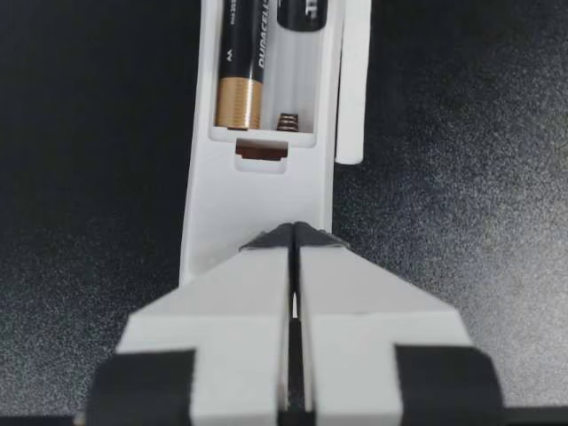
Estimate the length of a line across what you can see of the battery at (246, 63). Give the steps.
Real size ≈ 1.2 cm
Opposite edges: (220, 62), (264, 65)
Apparent size = sqrt((264 - 220)^2 + (65 - 62)^2) = 44 px
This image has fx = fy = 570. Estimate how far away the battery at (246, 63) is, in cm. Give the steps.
Depth = focal length * real size / apparent size = 570 * 1.2 / 44 = 15.5 cm
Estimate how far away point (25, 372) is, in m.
0.173
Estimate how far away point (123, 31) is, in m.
0.180
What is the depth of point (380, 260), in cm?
17.5
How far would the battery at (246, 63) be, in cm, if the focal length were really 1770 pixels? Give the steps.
Depth = focal length * real size / apparent size = 1770 * 1.2 / 44 = 48.3 cm
